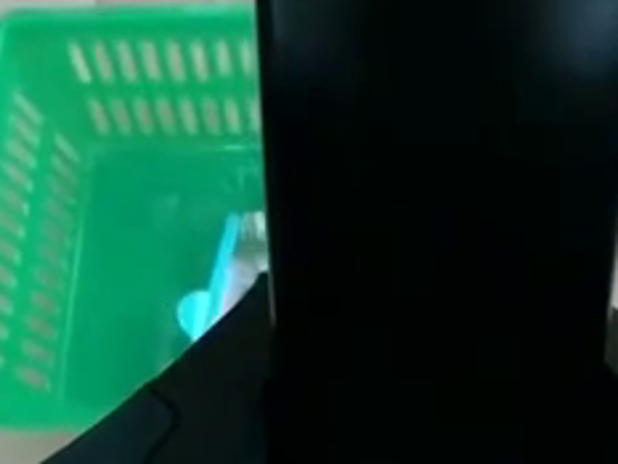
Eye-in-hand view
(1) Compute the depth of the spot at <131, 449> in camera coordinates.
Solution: 6.5 cm.
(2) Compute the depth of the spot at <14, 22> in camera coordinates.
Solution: 23.5 cm.
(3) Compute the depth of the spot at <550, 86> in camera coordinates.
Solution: 6.6 cm.
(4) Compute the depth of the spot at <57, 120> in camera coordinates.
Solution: 26.0 cm.
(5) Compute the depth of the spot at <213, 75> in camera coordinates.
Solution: 25.5 cm.
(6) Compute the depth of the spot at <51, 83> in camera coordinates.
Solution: 25.2 cm.
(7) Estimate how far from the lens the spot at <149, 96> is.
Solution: 26.4 cm.
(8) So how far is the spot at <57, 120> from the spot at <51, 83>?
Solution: 1.3 cm.
